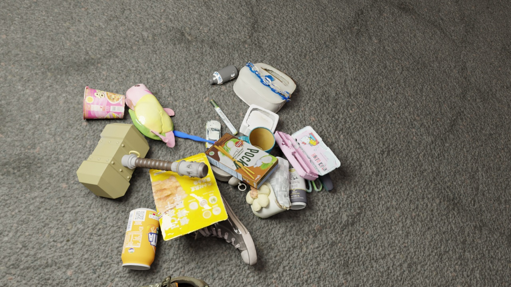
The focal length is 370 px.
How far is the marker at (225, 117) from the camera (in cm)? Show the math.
Edge pixels: (210, 99), (236, 134)
True size across the line of sight ≈ 14.2 cm
Size in pixels = √((236 − 210)² + (134 − 99)²) = 44 px
Distance = focal length × true size / size in pixels = 370 × 14.2 / 44 = 119.4 cm
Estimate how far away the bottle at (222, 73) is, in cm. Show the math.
Edge pixels: (209, 81), (237, 69)
True size across the line of sight ≈ 10.3 cm
Size in pixels = √((237 − 209)² + (81 − 69)²) = 30 px
Distance = focal length × true size / size in pixels = 370 × 10.3 / 30 = 127.0 cm
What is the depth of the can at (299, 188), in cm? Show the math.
Edge pixels: (294, 168), (296, 209)
True size across the line of sight ≈ 12.5 cm
Size in pixels = √((296 − 294)² + (209 − 168)²) = 41 px
Distance = focal length × true size / size in pixels = 370 × 12.5 / 41 = 112.8 cm
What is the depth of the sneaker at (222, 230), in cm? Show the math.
Edge pixels: (204, 227), (254, 264)
True size across the line of sight ≈ 16.7 cm
Size in pixels = √((254 − 204)² + (264 − 227)²) = 62 px
Distance = focal length × true size / size in pixels = 370 × 16.7 / 62 = 99.7 cm
